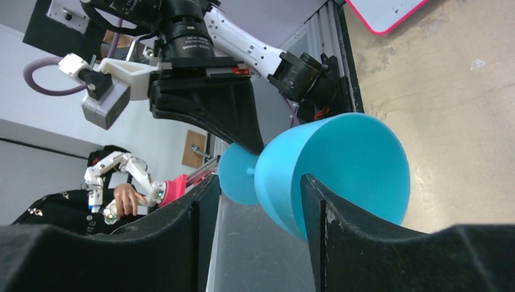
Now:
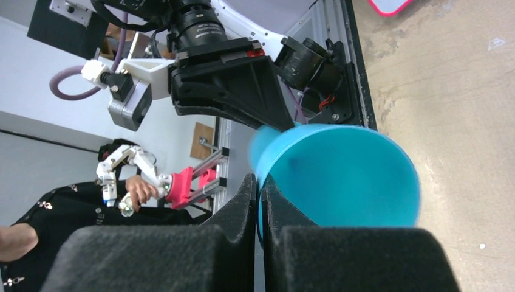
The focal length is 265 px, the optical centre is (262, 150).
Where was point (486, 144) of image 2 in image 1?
[470, 156]
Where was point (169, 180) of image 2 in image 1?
[163, 188]
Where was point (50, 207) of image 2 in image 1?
[40, 214]
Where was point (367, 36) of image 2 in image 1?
[359, 52]
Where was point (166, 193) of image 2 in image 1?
[159, 201]
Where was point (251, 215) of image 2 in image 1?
on the gripper
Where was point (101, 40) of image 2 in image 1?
[98, 47]
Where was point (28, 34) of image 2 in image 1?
[24, 40]
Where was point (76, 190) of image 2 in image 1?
[67, 197]
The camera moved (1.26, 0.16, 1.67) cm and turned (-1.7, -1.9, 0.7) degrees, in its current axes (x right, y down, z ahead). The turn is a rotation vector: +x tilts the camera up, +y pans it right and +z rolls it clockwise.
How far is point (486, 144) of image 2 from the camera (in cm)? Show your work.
In image 1: (470, 156)
Lens distortion: small
With the camera's turn undone = (470, 156) rotated by (1.7, 1.9, -0.7) degrees = (485, 146)
Disparity in y = 146 - 144 = 2 px, too small to triangulate
Depth by eye ≈ 31.5 cm
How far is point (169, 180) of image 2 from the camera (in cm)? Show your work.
In image 1: (163, 188)
Lens distortion: small
With the camera's turn undone = (163, 188) rotated by (1.7, 1.9, -0.7) degrees = (174, 181)
Disparity in x = 174 - 169 = 5 px, too small to triangulate
Depth by eye ≈ 106.7 cm
